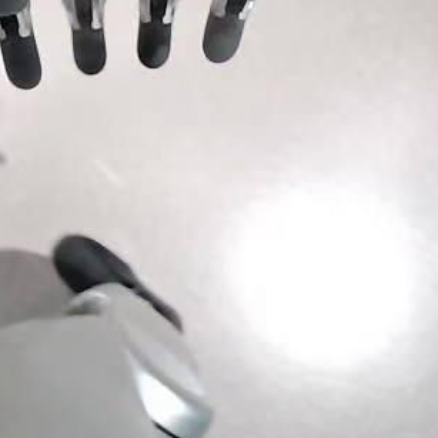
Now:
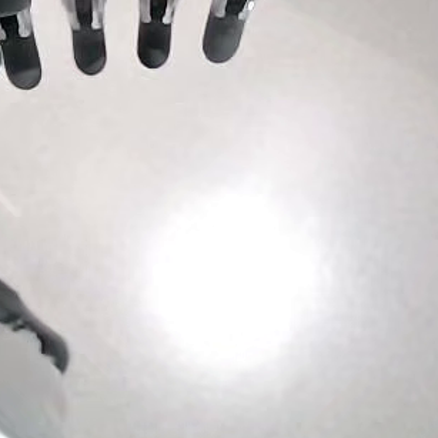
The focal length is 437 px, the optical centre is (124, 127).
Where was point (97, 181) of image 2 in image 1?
[205, 157]
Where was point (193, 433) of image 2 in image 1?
[313, 418]
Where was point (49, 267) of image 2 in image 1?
[159, 241]
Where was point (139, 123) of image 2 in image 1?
[247, 97]
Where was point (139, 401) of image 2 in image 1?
[254, 381]
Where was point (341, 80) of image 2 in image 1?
out of view
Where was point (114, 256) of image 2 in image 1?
[225, 232]
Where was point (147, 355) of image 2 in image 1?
[262, 335]
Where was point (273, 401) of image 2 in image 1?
[403, 394]
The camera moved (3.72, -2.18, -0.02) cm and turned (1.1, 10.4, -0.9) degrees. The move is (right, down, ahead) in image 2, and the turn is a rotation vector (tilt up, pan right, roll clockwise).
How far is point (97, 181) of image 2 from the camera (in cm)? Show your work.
Match in image 1: (205, 157)
Lens distortion: small
With the camera's turn undone = (205, 157) rotated by (-1.1, -10.4, 0.9) degrees = (124, 166)
Shift in x = 124 - 97 = 27 px
Pixels from centre = 124 - 124 = 0 px
Depth = (focal length · move right - pixels from centre · move ahead) / shift = (437 · 3.72 - 0 · (-0.02)) / 27 = (1625.64 - 0) / 27 = 1625.64 / 27 = 60.2 cm
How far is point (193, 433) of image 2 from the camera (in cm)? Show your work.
Match in image 1: (313, 418)
Lens distortion: small
With the camera's turn undone = (313, 418) rotated by (-1.1, -10.4, 0.9) degrees = (222, 415)
Shift in x = 222 - 193 = 29 px
Pixels from centre = 222 - 124 = 98 px
Depth = (focal length · move right - pixels from centre · move ahead) / shift = (437 · 3.72 - 98 · (-0.02)) / 29 = (1625.64 - (-1.96)) / 29 = 1627.6 / 29 = 56.1 cm
